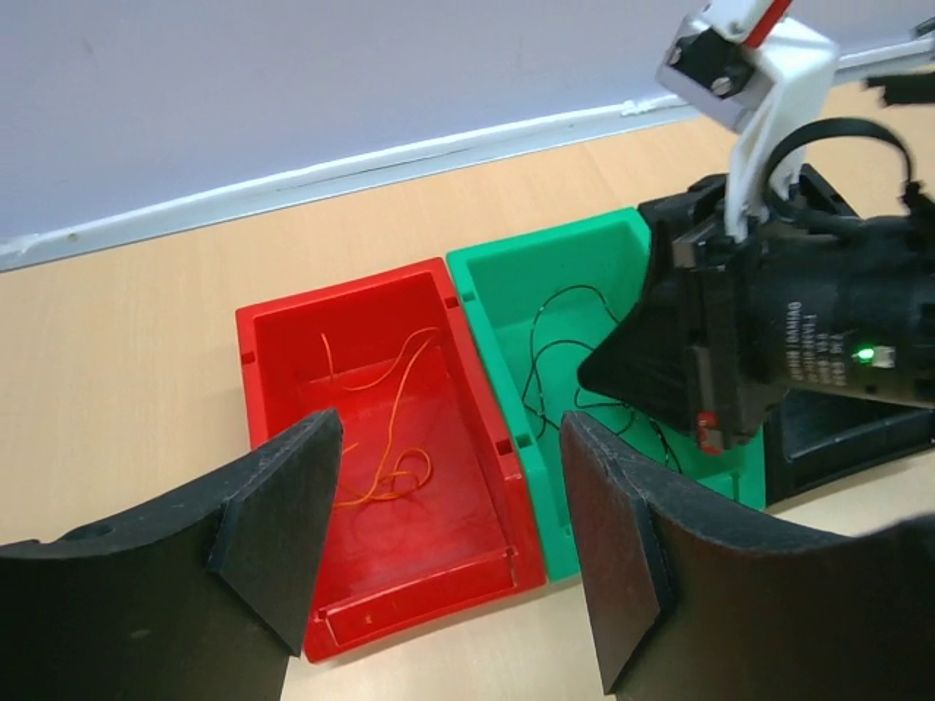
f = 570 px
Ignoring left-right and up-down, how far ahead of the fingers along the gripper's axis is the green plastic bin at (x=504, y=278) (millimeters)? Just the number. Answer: 173
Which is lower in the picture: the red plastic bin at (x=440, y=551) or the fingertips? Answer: the red plastic bin at (x=440, y=551)
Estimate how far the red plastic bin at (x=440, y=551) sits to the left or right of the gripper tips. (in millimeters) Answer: left 11
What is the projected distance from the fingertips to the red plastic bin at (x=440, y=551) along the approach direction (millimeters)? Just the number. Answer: 33
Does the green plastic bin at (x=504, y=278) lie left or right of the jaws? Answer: right
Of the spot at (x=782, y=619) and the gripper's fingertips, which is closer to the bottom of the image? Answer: the spot at (x=782, y=619)
